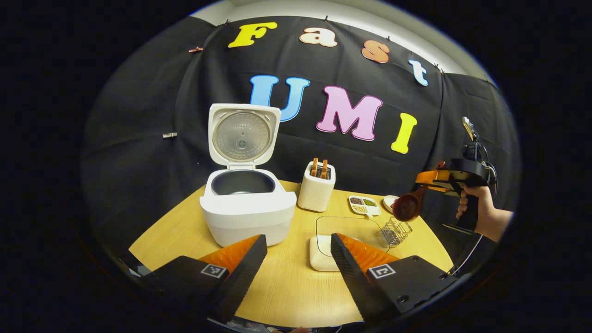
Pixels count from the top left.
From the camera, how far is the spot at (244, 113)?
41.7 cm.
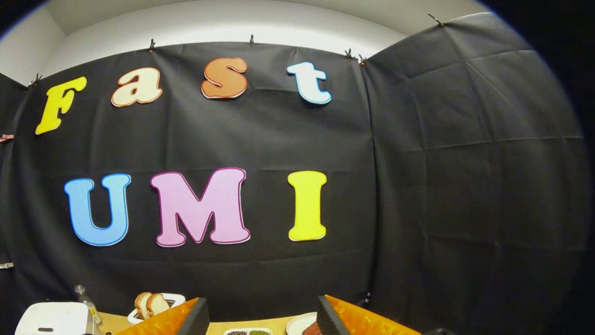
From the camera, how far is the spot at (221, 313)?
66.5 cm.
